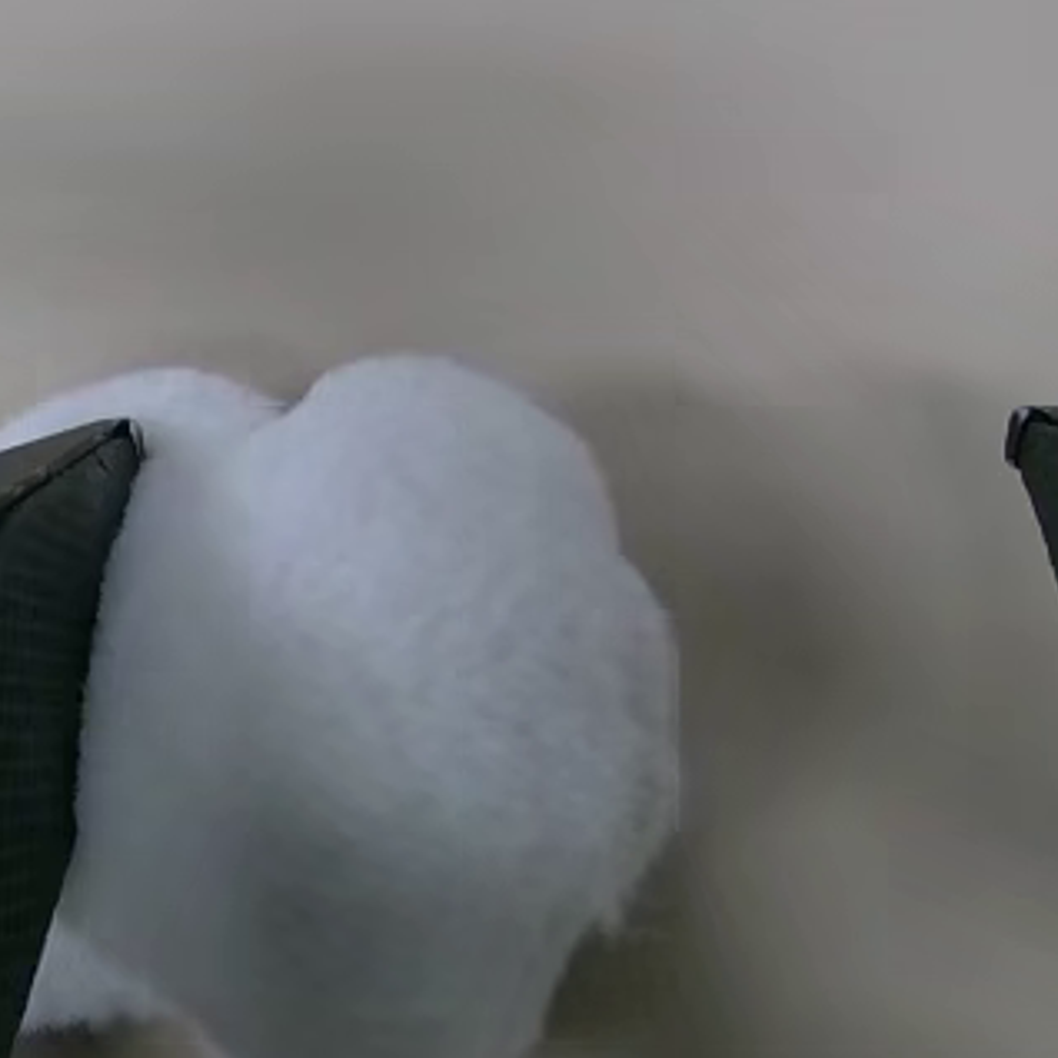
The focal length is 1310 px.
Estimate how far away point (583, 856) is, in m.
0.09
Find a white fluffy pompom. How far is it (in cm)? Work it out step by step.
Location: (367, 690)
Edge pixels: (80, 761), (676, 699)
Apparent size = sqrt((676 - 80)**2 + (761 - 699)**2) = 599 px
True size ~ 4.4 cm
Distance = focal length * true size / apparent size = 1310 * 4.4 / 599 = 9.6 cm
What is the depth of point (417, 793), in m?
0.09
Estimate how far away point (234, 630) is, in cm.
8.6
